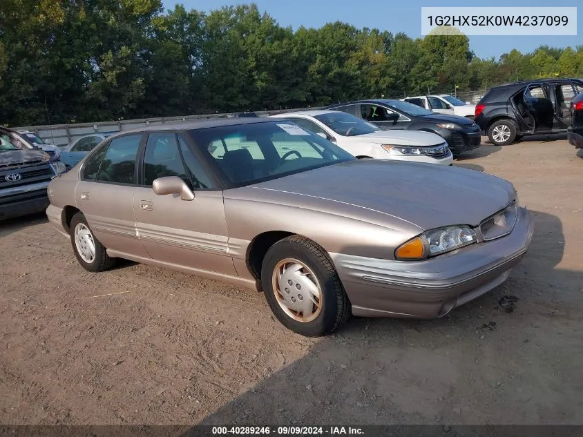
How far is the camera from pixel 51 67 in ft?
110

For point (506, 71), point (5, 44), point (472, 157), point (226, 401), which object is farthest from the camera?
point (506, 71)

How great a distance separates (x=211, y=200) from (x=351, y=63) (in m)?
57.3

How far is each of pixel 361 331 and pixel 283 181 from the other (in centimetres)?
125

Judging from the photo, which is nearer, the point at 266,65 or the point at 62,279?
the point at 62,279

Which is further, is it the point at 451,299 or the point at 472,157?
the point at 472,157

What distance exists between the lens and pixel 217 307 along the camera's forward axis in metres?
4.04

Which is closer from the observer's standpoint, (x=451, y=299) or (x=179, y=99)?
(x=451, y=299)

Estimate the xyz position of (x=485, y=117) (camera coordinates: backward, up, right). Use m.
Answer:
(-13.09, 2.73, 5.25)

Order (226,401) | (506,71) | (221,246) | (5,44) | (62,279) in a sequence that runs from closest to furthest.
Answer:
(226,401) → (221,246) → (62,279) → (5,44) → (506,71)

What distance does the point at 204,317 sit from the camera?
388 centimetres

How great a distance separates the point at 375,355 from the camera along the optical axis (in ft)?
10.0

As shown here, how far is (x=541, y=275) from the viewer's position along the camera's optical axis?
157 inches

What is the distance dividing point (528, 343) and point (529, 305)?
556 mm

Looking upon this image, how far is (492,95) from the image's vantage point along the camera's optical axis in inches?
510

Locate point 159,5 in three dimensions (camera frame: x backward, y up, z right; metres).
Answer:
(-43.80, 19.32, -11.95)

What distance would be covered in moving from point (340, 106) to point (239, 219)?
842 centimetres

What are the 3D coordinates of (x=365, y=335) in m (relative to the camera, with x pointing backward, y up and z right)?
(-3.31, -0.80, 0.50)

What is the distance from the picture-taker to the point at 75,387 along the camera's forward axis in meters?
3.08

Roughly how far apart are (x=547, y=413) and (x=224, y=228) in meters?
2.32

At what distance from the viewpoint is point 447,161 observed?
8127 mm

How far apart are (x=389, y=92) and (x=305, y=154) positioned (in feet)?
200

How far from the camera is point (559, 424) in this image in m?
2.32
